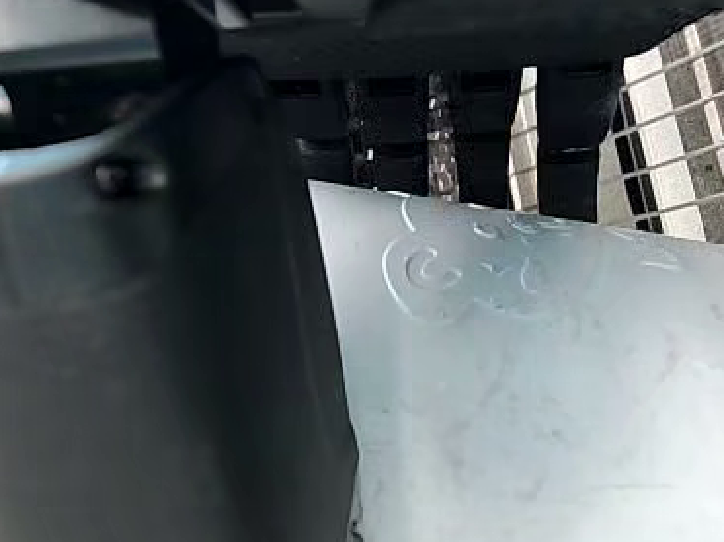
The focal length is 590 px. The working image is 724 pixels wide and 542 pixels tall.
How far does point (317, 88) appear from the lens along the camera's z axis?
107mm

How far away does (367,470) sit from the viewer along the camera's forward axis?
89 millimetres

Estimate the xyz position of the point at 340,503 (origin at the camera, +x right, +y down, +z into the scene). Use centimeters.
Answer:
(-0.2, 2.9, 7.5)

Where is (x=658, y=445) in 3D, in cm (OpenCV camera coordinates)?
(4.8, 2.8, 9.3)

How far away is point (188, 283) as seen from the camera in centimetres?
4.9

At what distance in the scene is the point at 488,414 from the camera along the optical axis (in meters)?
0.09

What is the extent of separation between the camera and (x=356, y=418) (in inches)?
3.52

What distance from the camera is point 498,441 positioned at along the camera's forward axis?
91 mm

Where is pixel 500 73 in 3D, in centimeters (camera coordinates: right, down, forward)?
(2.5, -3.5, 10.2)

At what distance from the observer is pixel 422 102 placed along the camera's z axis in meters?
0.11

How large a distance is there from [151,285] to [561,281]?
0.233 feet

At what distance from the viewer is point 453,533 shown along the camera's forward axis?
0.09 meters

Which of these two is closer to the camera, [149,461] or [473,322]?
[149,461]

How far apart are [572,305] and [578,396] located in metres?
0.01

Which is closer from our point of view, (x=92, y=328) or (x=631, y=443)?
(x=92, y=328)

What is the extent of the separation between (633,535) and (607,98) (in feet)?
0.25

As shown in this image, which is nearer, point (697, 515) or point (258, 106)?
point (258, 106)

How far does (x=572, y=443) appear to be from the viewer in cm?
9.2

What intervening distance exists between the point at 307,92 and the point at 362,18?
4.9cm

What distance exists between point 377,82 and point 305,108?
0.64 inches
